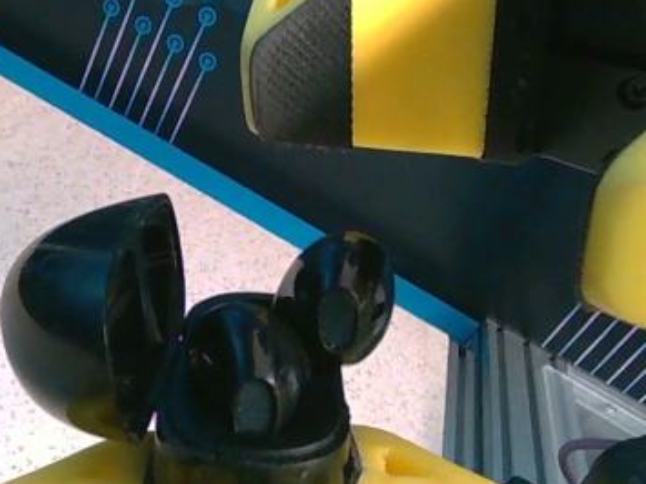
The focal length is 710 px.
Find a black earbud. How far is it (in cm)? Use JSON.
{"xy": [337, 290], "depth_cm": 7.5}
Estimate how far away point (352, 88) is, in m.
0.12
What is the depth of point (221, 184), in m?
0.71
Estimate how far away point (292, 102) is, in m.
0.11
